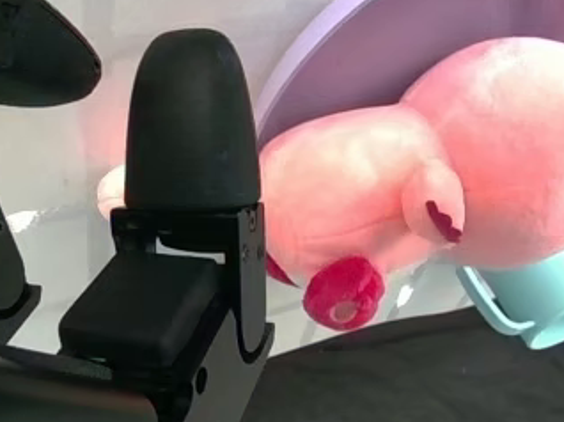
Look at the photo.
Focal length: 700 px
- Distance of pixel 378,158 from the lens? Tell me briefly.
- 30.2 cm.
- Pixel 171,2 vs the doll at 472,174, which is nearer the lens? Tell me briefly.
- pixel 171,2
- Work out how far pixel 391,171 is from the doll at 472,174. Tell me briefly.
- 3.6 cm
- Pixel 272,68 is how far from the camera? Answer in a sentence.
- It's about 31.9 cm away.
